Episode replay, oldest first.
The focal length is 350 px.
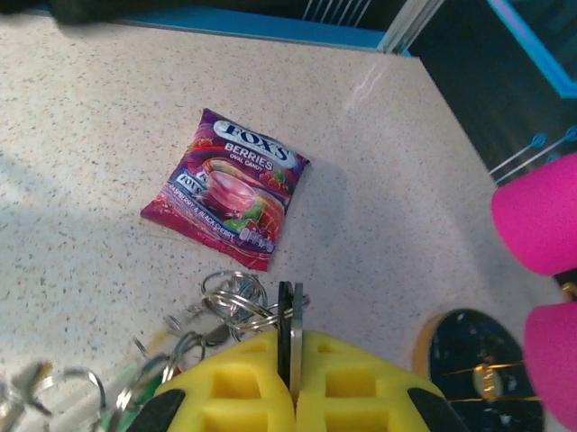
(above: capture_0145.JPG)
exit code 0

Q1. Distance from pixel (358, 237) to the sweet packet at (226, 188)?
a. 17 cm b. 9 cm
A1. a. 17 cm

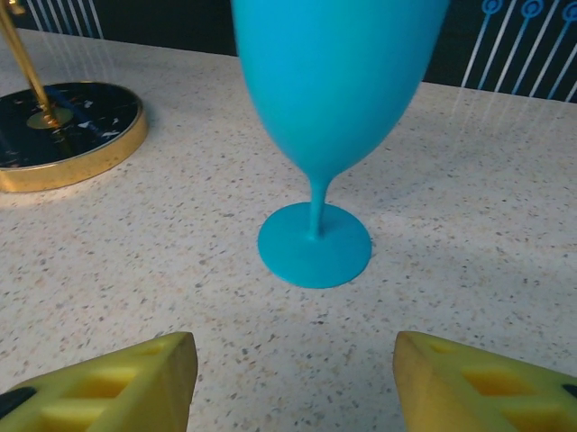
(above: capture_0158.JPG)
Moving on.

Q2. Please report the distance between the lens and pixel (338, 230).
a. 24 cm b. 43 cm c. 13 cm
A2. a. 24 cm

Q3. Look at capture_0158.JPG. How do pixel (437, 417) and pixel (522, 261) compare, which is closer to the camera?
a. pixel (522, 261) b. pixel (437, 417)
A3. b. pixel (437, 417)

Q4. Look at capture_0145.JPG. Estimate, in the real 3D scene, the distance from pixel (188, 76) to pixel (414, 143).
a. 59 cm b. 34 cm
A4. b. 34 cm

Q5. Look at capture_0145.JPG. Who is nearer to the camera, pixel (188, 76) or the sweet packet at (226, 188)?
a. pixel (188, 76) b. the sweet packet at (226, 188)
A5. b. the sweet packet at (226, 188)

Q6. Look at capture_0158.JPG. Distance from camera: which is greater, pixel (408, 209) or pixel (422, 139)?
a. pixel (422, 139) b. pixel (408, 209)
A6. a. pixel (422, 139)

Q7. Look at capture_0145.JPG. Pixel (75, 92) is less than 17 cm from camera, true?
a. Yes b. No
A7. b. No

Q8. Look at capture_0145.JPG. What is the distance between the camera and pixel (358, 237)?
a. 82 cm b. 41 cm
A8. b. 41 cm

